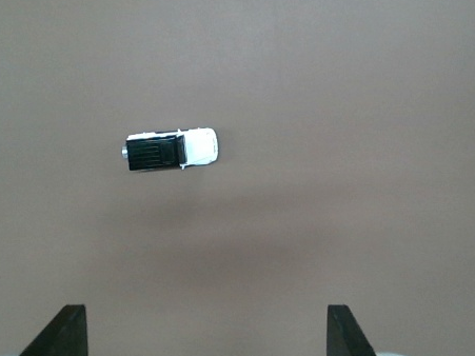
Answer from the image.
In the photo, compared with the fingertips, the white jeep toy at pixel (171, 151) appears higher.
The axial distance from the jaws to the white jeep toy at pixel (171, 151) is 0.399 meters.
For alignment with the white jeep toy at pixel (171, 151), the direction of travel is left.
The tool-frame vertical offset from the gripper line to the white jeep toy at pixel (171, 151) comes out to 0.036 meters up.
